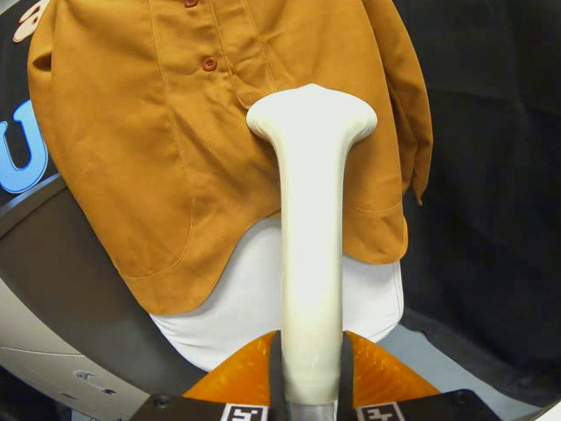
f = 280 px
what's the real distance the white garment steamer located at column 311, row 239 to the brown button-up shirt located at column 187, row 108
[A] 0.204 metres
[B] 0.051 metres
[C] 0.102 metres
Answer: A
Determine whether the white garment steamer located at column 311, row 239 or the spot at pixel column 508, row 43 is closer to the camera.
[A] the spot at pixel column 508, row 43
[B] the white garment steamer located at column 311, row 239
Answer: B
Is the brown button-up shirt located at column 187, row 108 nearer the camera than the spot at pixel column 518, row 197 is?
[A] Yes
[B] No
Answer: A
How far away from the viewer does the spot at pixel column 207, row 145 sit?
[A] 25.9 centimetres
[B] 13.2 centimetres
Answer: A
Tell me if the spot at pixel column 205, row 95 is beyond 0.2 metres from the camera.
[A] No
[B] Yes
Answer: B
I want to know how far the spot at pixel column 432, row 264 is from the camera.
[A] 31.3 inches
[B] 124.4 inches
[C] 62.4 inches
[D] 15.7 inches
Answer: A
